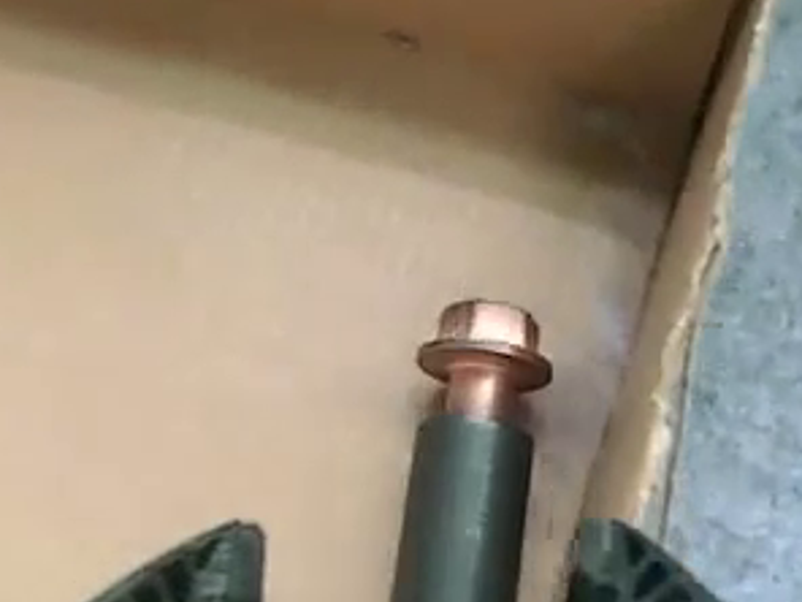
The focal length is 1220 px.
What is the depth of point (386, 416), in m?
0.20
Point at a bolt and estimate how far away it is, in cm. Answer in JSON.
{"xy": [489, 362], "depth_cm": 18.4}
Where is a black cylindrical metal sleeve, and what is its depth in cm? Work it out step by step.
Position in the image: (459, 551)
Edge pixels: (403, 533), (518, 550)
Size in pixels = √((518 − 403)² + (550 − 533)²) = 116 px
Physical size ≈ 1.7 cm
Depth = focal length × physical size ÷ size in pixels = 1220 × 1.7 ÷ 116 = 17.9 cm
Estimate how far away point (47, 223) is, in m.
0.21
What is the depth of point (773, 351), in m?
0.20
